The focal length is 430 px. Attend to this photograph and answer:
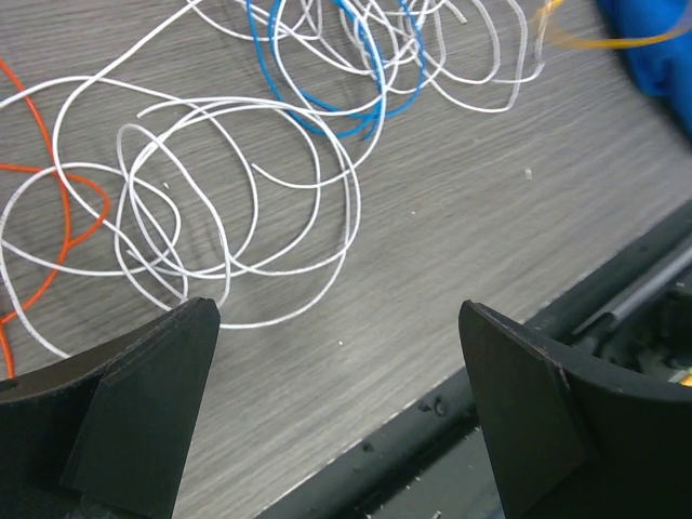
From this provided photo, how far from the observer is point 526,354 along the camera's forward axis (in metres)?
0.097

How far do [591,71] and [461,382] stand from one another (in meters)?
0.281

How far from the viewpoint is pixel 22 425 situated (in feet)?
0.193

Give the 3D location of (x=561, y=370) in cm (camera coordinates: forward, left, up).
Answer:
(8.5, -4.3, -2.2)

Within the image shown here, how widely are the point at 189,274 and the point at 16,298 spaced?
70mm

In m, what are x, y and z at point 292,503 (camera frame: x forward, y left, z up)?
(0.241, 0.031, -0.138)

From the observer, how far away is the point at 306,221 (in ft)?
0.775

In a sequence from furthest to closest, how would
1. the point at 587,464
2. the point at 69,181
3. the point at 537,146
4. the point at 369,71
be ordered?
the point at 537,146, the point at 369,71, the point at 69,181, the point at 587,464

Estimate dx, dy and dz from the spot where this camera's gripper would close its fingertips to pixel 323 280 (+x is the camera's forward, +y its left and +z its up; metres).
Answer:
(0.090, 0.010, 0.008)

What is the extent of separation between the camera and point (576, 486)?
77 mm

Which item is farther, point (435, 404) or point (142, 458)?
point (435, 404)

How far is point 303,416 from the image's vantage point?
23.1 centimetres

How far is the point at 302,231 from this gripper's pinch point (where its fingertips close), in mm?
93

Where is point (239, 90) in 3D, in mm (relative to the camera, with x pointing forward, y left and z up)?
(223, 57, 91)

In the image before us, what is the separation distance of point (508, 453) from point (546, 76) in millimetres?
316

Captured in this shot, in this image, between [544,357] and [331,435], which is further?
[331,435]

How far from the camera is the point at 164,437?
10.6 centimetres

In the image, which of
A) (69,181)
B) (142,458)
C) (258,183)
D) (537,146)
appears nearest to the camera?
(142,458)

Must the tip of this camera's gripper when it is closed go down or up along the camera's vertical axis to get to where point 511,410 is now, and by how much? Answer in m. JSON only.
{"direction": "down", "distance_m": 0.019}

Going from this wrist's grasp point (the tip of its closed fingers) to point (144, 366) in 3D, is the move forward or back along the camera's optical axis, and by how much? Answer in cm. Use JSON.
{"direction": "back", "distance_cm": 5.5}

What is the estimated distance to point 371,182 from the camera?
256 mm

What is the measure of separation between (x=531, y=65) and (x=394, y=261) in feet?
0.646

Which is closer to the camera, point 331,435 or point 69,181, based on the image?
point 69,181

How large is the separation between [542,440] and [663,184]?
413mm

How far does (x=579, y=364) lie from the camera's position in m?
0.088

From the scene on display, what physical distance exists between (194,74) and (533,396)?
210 mm

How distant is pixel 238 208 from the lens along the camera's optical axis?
8.67 inches
